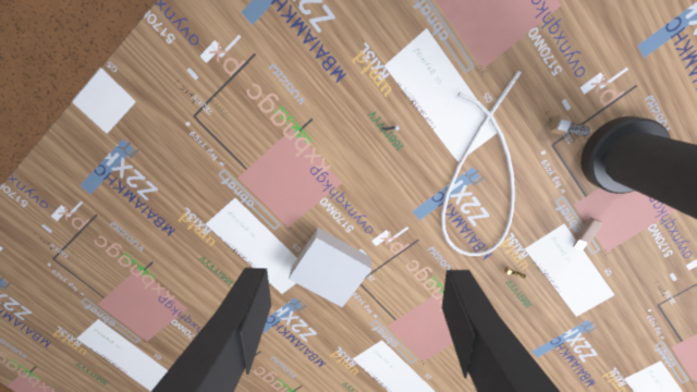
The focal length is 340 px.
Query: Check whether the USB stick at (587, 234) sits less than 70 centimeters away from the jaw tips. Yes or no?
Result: yes
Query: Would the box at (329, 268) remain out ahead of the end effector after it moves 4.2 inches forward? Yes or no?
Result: yes
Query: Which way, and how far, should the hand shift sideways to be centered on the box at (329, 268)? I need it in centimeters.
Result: Around 3.2 centimeters left.
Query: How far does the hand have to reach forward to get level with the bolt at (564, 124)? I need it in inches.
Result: About 11.3 inches, forward only.
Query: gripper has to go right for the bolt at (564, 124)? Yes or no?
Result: yes
